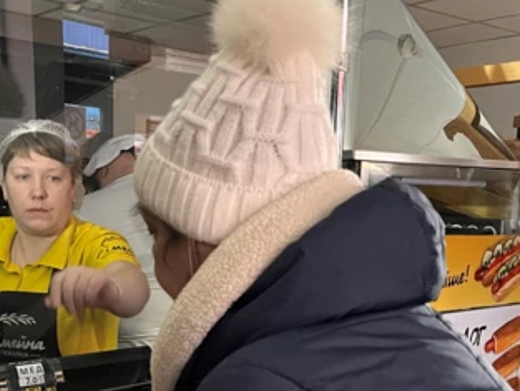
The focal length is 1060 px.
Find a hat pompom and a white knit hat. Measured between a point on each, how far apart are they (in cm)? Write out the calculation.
Hat pompom: at (278, 19), depth: about 119.6 cm
White knit hat: at (248, 107), depth: about 120.1 cm
Gap in the image plane: about 10.4 cm
Depth gap = 120.1 - 119.6 = 0.5 cm
Distance = sqrt(gap in the image plane^2 + depth gap^2) = sqrt(10.4^2 + 0.5^2) = 10.4 cm
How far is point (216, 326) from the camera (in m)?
1.151
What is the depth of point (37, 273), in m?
1.769
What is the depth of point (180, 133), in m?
1.234
